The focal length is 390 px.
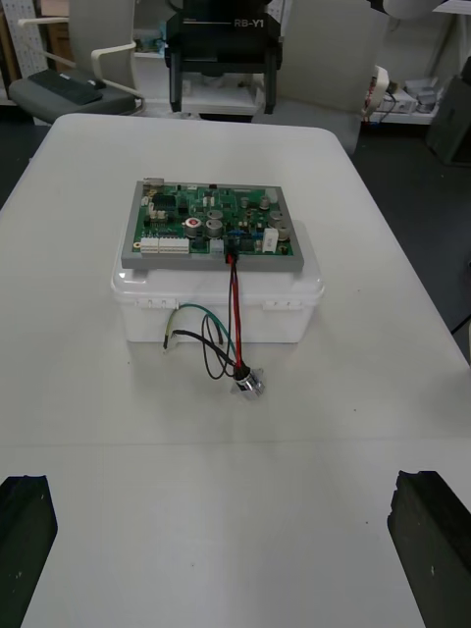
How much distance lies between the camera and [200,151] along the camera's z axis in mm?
917

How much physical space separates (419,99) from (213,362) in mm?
3045

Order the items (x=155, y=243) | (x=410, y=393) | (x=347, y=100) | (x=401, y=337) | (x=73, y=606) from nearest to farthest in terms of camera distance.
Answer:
1. (x=73, y=606)
2. (x=155, y=243)
3. (x=410, y=393)
4. (x=401, y=337)
5. (x=347, y=100)

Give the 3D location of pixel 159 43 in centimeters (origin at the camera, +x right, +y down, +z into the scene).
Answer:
(-43.2, -160.1, 226.2)

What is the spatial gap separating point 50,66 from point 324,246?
206.8 cm

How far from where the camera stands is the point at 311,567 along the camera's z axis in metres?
0.346

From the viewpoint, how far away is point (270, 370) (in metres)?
0.496

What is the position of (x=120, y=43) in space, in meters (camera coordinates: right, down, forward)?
(-0.460, -1.107, 1.564)

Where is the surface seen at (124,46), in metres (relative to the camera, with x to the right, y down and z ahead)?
(-0.434, -1.070, 1.529)

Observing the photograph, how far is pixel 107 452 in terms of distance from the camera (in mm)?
403

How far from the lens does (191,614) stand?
31.6 cm

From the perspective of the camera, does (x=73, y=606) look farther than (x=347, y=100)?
No

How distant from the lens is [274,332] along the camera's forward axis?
1.616 feet

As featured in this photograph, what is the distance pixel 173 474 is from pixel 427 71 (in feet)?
11.712

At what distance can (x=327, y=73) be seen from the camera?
1748 millimetres

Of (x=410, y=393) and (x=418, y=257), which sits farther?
(x=418, y=257)

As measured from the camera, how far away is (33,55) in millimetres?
1962

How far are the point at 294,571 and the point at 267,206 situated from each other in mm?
392

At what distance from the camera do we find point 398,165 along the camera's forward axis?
261.7cm

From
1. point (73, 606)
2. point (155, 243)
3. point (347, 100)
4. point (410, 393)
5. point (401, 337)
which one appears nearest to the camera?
point (73, 606)

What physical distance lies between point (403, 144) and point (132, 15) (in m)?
2.184

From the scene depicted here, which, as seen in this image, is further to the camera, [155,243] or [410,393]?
[410,393]

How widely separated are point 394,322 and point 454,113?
2.648m
